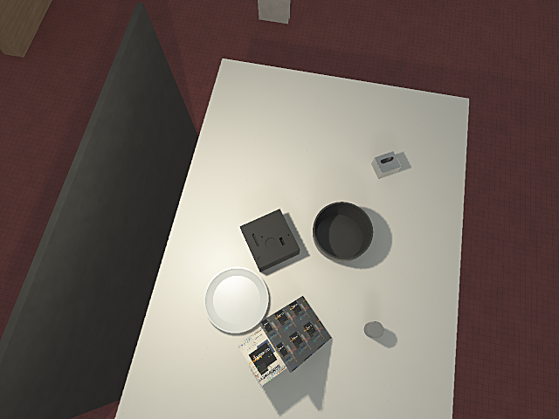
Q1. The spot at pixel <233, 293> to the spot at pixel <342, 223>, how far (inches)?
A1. 14.5 in

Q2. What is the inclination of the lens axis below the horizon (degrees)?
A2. 72 degrees

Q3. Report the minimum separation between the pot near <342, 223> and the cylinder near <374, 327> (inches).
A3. 6.5 in

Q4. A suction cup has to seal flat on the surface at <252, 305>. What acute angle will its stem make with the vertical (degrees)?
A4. 0 degrees

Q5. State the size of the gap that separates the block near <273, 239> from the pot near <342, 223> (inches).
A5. 1.8 in

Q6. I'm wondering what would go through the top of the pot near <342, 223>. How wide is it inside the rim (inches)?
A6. 6.0 in

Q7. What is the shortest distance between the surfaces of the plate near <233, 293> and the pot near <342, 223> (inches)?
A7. 6.8 in

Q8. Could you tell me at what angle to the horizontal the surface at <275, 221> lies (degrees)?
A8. 0 degrees

